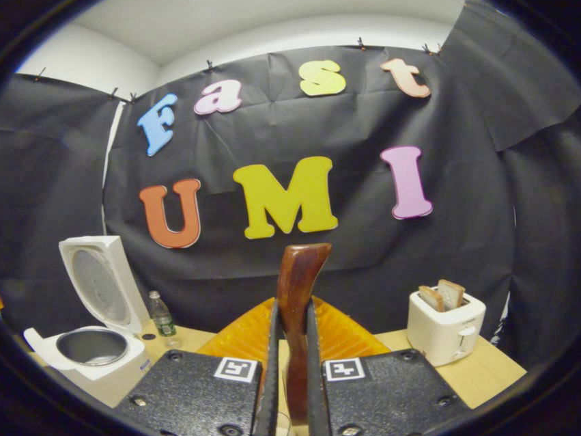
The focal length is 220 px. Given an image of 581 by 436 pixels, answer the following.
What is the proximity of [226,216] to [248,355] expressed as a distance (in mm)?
761

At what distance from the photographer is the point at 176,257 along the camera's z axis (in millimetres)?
770

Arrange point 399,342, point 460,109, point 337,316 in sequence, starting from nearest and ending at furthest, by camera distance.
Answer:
point 337,316 → point 399,342 → point 460,109

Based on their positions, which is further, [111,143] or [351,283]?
[111,143]

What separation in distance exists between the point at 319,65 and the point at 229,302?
4.141 ft

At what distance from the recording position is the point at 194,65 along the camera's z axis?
47.60 inches

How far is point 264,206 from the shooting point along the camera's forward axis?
79.9 cm

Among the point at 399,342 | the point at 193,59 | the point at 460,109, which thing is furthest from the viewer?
the point at 193,59

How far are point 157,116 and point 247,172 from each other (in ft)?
2.105

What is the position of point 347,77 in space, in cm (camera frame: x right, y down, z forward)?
(25.7, -71.7, 77.6)

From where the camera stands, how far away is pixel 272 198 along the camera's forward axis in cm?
79.7

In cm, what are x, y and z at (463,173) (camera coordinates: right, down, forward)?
(68.5, -19.2, 65.2)

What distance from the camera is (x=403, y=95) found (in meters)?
0.718

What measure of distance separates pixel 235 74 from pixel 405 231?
1096mm

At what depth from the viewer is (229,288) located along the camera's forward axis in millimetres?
792

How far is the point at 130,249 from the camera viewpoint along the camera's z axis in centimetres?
77.5

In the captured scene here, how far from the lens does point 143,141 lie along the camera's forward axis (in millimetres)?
843

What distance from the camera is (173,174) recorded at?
2.596ft

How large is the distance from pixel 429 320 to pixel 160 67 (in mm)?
2663

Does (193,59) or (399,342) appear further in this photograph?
(193,59)

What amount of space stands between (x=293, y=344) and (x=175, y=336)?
0.615m

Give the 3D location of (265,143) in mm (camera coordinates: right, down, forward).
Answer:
(-94, -324, 795)

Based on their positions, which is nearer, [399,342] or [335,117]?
[399,342]
